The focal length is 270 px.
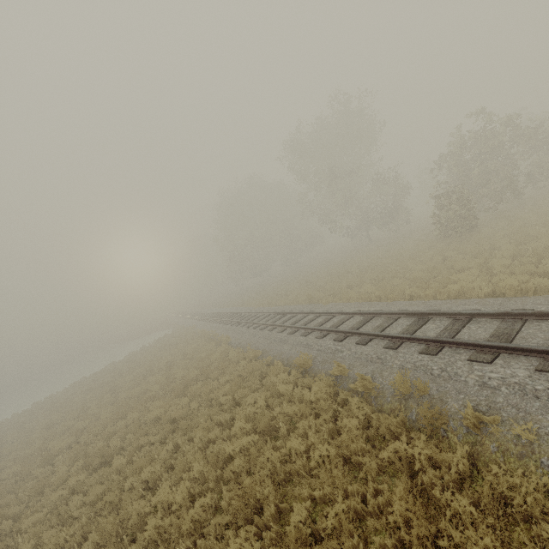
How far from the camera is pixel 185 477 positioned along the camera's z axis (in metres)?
7.37

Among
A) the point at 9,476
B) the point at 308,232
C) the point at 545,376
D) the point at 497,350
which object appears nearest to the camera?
the point at 545,376

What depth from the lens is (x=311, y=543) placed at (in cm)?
471

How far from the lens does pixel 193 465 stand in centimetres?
754

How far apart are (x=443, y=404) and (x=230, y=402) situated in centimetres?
717

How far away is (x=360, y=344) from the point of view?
933 centimetres

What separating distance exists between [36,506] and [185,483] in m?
6.76

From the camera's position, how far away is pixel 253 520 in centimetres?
561

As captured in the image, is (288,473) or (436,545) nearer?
(436,545)

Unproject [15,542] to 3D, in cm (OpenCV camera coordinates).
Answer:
(-746, 773, 791)

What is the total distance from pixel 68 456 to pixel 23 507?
2475 mm

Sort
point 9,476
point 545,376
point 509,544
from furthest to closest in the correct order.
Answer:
point 9,476
point 545,376
point 509,544

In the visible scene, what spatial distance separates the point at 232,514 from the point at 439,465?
421cm

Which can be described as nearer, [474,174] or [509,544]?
[509,544]

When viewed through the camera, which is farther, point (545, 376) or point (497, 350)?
point (497, 350)

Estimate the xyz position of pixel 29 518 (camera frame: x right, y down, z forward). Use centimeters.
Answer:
(-742, 740, 832)

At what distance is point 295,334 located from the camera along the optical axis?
13.4 meters

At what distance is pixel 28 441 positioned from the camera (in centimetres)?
1636

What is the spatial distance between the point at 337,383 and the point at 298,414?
1.65 meters

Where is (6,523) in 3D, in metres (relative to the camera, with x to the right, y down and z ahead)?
(-8.79, 8.17, 9.00)

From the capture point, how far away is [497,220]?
1769 centimetres
